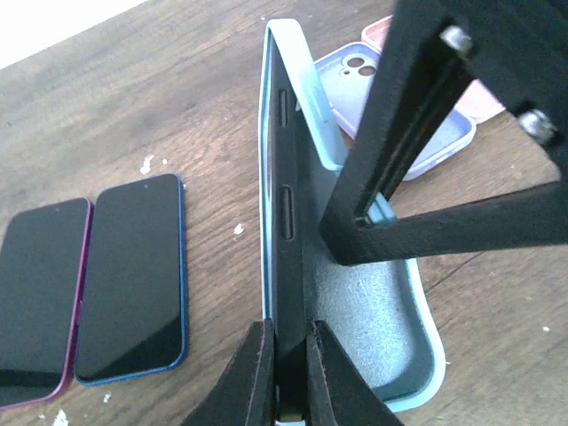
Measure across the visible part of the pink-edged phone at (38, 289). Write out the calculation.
Actual size ≈ 14.5 cm
Opposite edges: (24, 403), (49, 205)
Size in pixels = √((49 - 24)² + (403 - 205)²) = 200 px
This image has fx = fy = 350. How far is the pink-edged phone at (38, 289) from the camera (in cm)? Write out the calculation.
Distance = focal length × actual size / size in pixels = 350 × 14.5 / 200 = 25.4 cm
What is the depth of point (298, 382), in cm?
7.9
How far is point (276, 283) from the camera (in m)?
0.088
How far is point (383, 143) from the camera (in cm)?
8.4
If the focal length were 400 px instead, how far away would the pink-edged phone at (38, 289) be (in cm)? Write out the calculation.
Distance = focal length × actual size / size in pixels = 400 × 14.5 / 200 = 29.0 cm
